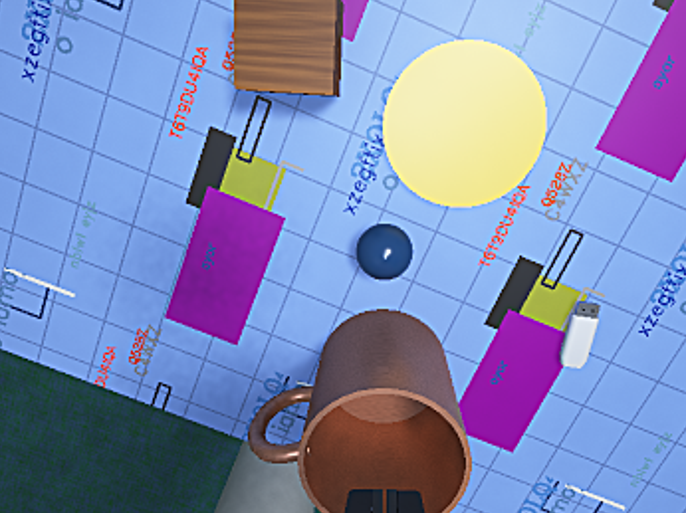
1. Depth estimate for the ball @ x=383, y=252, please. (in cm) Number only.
30.5
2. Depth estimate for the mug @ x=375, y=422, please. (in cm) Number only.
37.1
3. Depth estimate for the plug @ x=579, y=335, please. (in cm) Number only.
33.9
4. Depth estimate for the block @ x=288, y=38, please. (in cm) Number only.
26.2
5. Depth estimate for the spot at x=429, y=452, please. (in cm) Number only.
32.0
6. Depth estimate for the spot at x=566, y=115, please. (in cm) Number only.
31.0
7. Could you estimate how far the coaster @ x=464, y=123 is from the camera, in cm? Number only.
31.1
